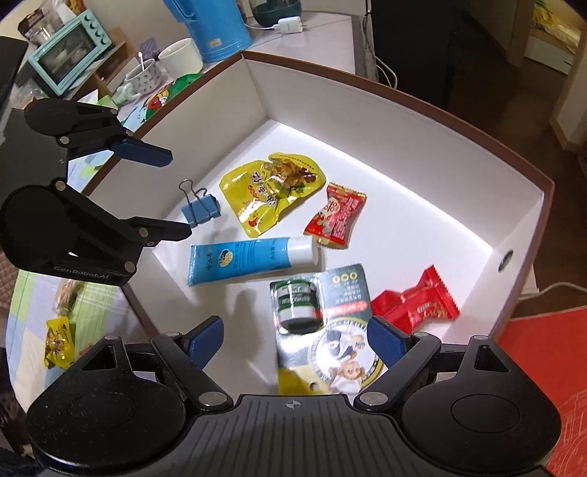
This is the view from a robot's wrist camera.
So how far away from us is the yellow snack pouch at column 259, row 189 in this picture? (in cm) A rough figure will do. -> Approximately 30 cm
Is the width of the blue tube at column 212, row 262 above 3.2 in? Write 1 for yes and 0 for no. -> 0
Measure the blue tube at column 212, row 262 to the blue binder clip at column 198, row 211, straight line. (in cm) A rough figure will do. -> Approximately 7 cm
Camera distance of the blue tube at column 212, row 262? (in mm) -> Approximately 277 mm
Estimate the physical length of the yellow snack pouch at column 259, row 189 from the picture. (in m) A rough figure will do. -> Approximately 0.10 m
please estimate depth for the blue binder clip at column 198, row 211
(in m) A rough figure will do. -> Approximately 0.30 m
